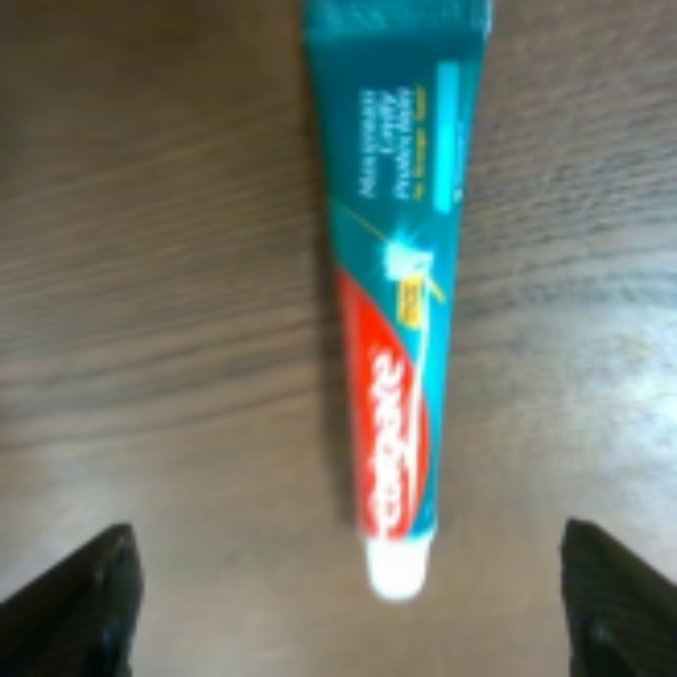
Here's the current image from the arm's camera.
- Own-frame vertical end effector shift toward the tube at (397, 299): Up.
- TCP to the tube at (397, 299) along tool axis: 0.05 meters.
